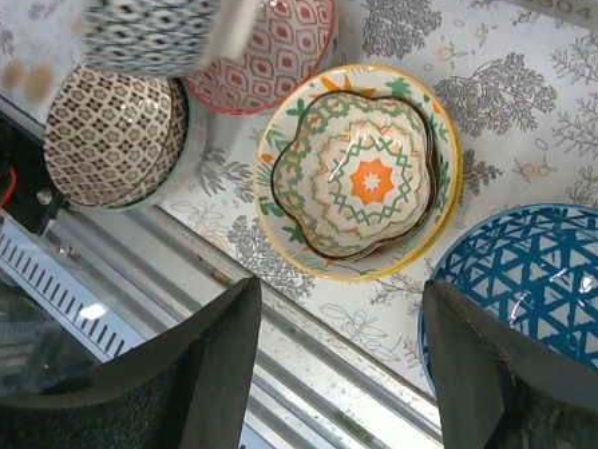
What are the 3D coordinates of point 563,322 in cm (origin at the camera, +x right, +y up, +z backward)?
(13.5, -5.0, -25.7)

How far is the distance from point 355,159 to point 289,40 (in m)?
0.116

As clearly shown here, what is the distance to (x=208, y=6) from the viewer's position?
8.36 inches

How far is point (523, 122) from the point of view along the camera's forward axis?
31.1cm

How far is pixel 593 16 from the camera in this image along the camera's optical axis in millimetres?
239

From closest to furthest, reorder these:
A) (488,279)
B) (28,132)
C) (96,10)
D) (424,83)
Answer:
1. (96,10)
2. (488,279)
3. (424,83)
4. (28,132)

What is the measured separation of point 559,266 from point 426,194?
79mm

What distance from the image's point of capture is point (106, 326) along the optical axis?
43.9cm

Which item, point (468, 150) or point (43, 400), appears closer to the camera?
point (43, 400)

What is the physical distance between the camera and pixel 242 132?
0.402 metres

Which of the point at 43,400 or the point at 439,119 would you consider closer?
the point at 43,400

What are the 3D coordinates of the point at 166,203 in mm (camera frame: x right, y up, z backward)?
(-104, 17, -427)

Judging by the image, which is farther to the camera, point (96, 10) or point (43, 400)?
point (96, 10)

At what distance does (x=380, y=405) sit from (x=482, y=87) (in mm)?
214

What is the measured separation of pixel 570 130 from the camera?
0.299m

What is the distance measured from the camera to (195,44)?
0.225 metres

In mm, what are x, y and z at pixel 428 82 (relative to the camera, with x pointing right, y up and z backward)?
(87, 95, -341)

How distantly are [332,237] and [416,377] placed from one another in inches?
4.10

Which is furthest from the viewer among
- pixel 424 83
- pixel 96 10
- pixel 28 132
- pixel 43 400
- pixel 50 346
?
pixel 28 132

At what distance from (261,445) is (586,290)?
0.779ft

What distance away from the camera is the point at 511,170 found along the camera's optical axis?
312 mm

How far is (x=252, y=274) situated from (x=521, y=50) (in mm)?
237

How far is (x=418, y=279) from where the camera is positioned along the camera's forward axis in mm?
331
